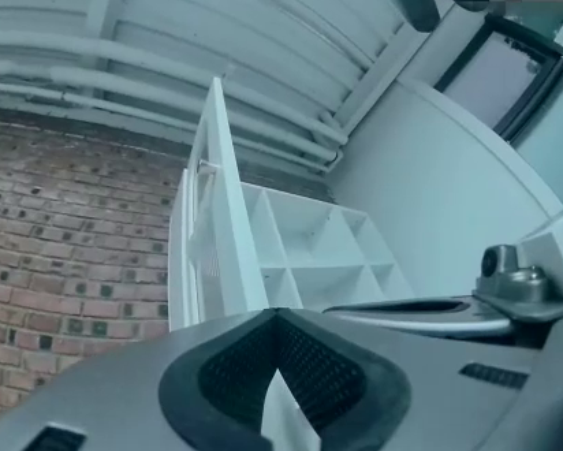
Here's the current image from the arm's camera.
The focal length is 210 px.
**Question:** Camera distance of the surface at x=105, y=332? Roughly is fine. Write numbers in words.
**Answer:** Forty-five centimetres

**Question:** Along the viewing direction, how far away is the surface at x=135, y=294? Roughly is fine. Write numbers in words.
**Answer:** Fifty-seven centimetres

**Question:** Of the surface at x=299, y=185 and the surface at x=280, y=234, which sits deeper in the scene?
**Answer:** The surface at x=299, y=185

